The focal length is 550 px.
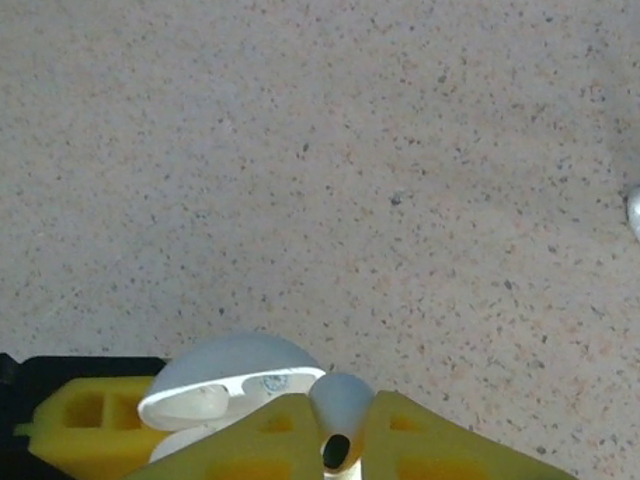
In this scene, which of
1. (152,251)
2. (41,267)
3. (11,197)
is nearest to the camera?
(152,251)

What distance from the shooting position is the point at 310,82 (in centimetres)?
32.8

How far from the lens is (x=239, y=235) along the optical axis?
0.322 metres

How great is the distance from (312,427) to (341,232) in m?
0.222

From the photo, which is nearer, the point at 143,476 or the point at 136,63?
the point at 143,476

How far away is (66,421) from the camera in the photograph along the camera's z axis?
0.141 metres

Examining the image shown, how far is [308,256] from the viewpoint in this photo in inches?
11.92

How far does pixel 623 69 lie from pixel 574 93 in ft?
0.083

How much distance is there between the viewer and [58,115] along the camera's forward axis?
0.402 metres

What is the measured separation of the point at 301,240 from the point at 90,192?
6.34 inches

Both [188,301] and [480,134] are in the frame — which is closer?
[480,134]

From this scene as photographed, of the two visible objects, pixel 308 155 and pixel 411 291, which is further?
pixel 308 155

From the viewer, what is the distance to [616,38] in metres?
0.269

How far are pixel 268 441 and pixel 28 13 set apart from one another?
482 millimetres

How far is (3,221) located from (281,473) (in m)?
0.397

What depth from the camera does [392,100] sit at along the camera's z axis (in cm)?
30.6

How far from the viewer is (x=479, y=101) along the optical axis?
288 mm

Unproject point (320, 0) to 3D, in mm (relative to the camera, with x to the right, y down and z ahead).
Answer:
(1, -151, 340)

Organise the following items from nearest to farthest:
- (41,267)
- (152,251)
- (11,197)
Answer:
1. (152,251)
2. (41,267)
3. (11,197)

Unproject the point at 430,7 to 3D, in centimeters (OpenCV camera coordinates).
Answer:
(6.4, -13.4, 31.1)

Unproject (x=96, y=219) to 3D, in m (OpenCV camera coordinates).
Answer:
(-0.147, -0.014, 0.365)

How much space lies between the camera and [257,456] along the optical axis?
0.235 ft

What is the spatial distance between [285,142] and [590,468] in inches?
8.90
